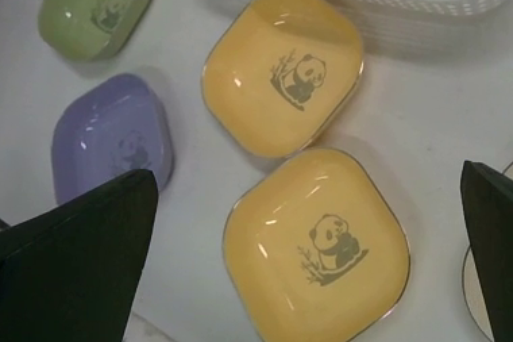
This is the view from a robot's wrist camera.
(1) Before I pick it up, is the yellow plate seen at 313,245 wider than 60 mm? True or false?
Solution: true
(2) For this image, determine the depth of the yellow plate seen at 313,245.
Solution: 441 mm
